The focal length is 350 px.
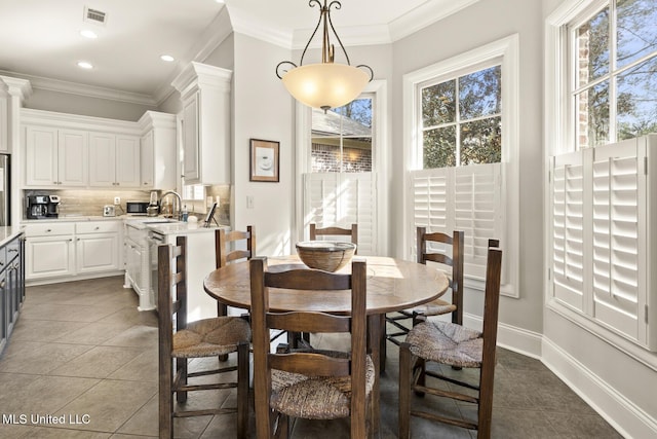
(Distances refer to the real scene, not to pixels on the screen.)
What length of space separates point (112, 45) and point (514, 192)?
4725 mm

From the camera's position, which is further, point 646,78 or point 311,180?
point 311,180

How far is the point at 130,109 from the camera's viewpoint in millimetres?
6004

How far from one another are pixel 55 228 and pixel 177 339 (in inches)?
172

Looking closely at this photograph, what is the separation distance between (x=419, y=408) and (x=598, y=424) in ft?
3.05

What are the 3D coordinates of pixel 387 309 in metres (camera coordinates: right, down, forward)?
(0.23, 0.36, 1.38)

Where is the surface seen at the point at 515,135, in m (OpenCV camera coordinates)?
(1.48, -0.67, 2.74)

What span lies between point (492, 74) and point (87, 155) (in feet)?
18.5

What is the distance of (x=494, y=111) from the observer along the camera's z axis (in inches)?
117

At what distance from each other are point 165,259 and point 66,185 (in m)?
4.89

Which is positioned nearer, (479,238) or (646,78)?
(646,78)

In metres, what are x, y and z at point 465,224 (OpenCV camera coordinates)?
(1.19, 0.04, 3.02)

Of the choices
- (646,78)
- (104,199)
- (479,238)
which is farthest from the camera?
(104,199)

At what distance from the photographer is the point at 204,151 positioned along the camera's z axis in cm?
349

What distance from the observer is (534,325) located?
2.68 metres

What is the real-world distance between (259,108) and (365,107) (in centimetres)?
115

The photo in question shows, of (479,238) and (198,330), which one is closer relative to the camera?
(198,330)

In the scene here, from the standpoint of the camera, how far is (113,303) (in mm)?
3984

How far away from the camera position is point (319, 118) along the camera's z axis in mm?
3854

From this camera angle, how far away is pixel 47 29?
3.84 metres

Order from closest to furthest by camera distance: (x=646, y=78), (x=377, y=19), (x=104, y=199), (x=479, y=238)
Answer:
(x=646, y=78)
(x=479, y=238)
(x=377, y=19)
(x=104, y=199)

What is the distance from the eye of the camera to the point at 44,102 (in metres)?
5.32

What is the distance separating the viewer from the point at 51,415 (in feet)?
6.22
